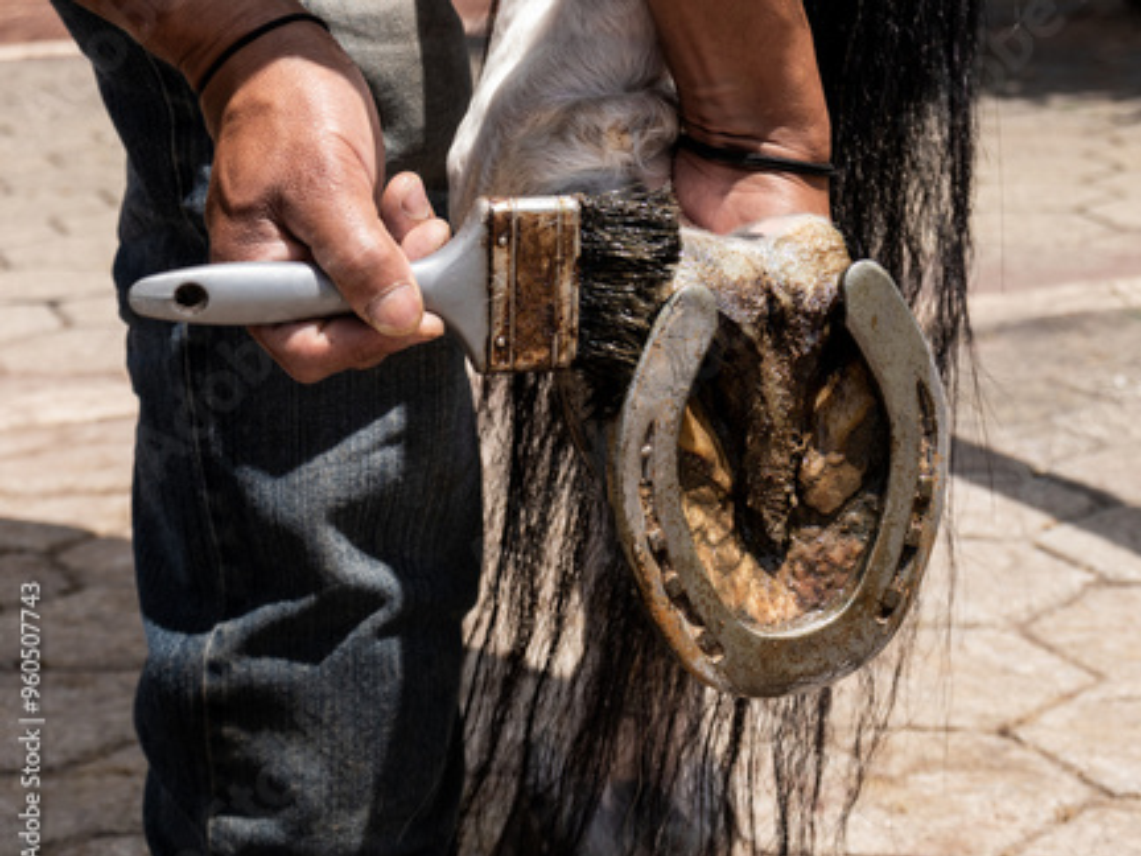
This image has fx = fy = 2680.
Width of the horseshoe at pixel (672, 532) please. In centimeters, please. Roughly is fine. Looks like 12 cm.
